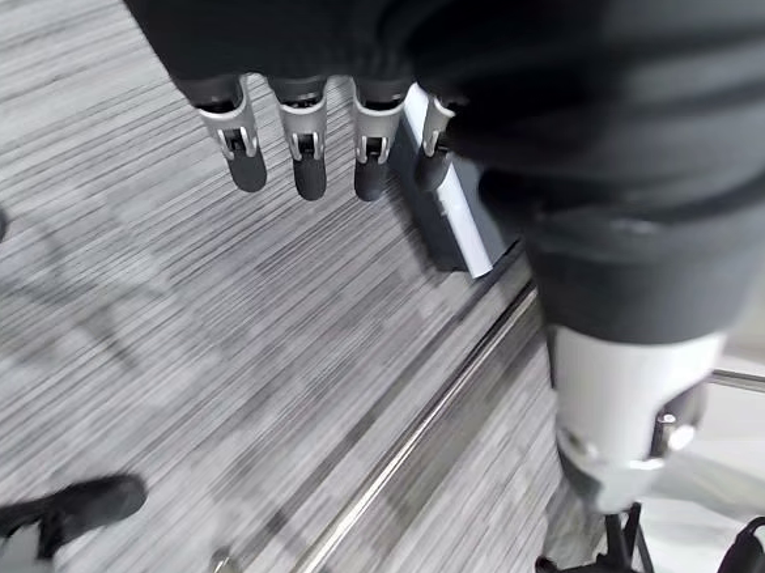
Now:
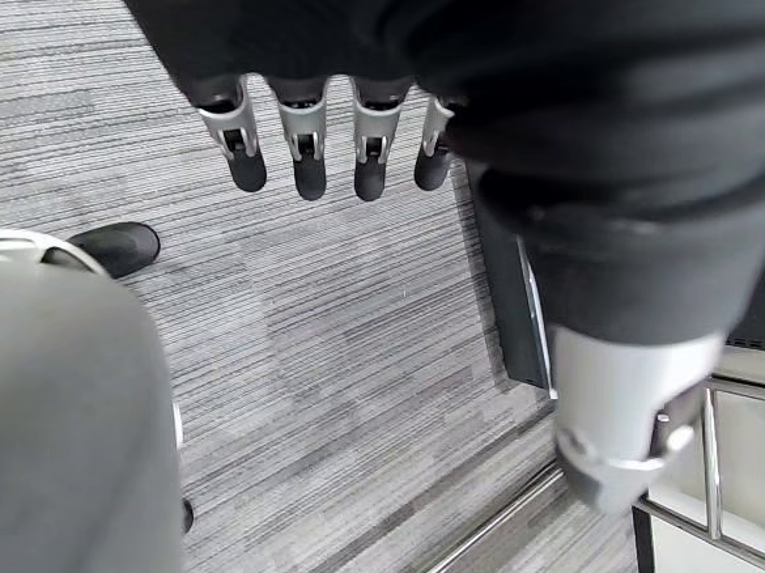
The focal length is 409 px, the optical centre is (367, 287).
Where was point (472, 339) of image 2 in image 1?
[394, 242]
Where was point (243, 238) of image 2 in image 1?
[106, 189]
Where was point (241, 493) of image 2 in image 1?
[192, 451]
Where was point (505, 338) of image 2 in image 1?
[426, 233]
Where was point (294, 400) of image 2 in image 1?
[222, 348]
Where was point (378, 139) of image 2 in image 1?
on the gripper
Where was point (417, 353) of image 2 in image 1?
[340, 271]
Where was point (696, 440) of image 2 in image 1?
hidden
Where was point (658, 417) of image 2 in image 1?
on the gripper
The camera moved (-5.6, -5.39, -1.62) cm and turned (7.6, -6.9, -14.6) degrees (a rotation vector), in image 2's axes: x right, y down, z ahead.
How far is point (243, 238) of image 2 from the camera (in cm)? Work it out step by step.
In image 1: (106, 189)
Lens distortion: small
Without the rotation = (106, 189) rotated by (-7.6, 6.9, 14.6) degrees = (200, 198)
Shift in x = 200 - 243 = -43 px
Pixels from centre = 200 - 367 = -167 px
Depth = (focal length * move right - pixels from centre * move ahead) / shift = (409 * (-5.6) - (-167) * (-1.62)) / (-43) = (-2290.4 - 270.54) / (-43) = -2560.94 / (-43) = 59.6 cm
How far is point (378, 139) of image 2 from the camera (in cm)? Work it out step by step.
In image 1: it moves with the camera, so can't triangulate
Estimated depth ~ 14.9 cm
